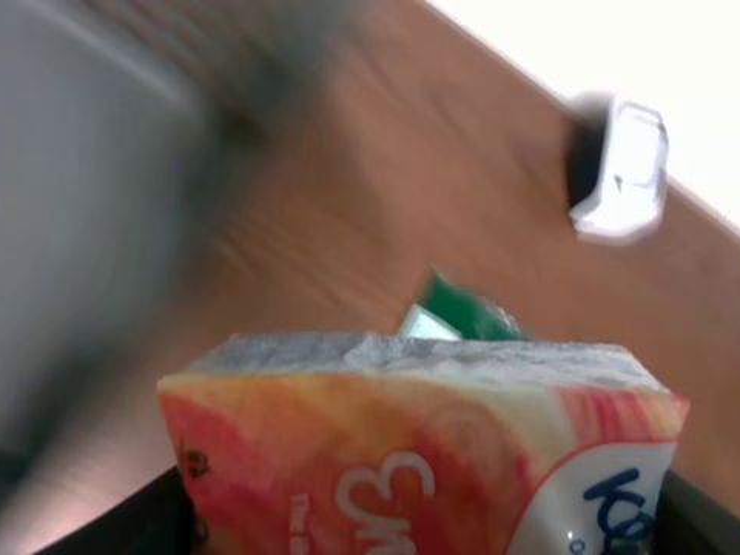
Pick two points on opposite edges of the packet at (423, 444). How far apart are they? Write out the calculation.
Real size ≈ 6.7 cm
Endpoints: (173, 444), (674, 444)
Size in the image = 674 − 173 = 501 px
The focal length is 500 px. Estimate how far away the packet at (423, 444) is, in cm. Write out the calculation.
Distance = focal length × real size ÷ size in the image = 500 × 6.7 ÷ 501 = 6.7 cm
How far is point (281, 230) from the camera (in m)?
0.41
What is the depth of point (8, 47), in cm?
31.5
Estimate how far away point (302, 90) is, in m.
0.45
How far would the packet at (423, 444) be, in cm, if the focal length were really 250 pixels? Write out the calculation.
Distance = focal length × real size ÷ size in the image = 250 × 6.7 ÷ 501 = 3.3 cm
